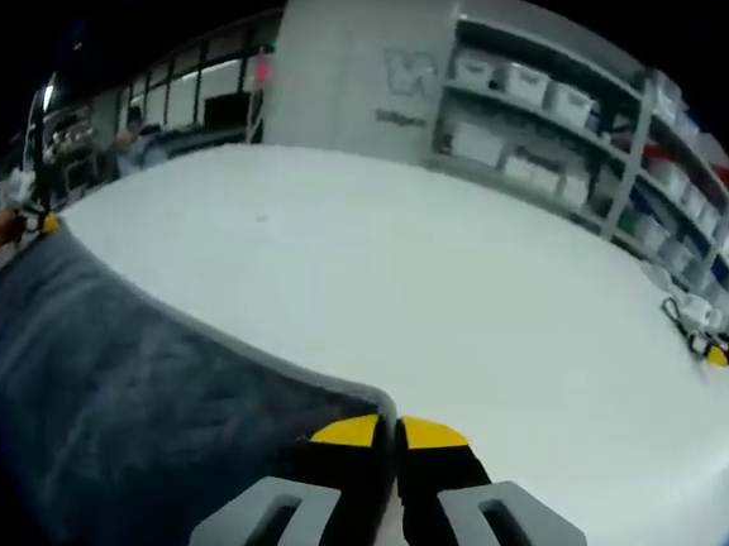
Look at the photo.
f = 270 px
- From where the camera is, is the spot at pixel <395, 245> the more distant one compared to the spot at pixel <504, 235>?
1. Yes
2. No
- 2. No
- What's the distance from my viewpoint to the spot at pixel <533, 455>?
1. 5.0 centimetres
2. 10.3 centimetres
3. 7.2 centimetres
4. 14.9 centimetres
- 2. 10.3 centimetres
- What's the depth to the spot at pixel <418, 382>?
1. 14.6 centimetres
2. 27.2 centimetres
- 1. 14.6 centimetres
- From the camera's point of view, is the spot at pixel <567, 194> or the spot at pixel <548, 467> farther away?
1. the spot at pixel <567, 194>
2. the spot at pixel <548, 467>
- 1. the spot at pixel <567, 194>
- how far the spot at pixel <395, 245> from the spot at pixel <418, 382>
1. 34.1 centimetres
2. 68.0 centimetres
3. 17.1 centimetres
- 3. 17.1 centimetres
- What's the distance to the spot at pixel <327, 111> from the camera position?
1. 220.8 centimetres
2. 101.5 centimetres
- 1. 220.8 centimetres
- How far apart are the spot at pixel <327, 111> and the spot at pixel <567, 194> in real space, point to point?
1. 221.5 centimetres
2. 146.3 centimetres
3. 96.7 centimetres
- 1. 221.5 centimetres
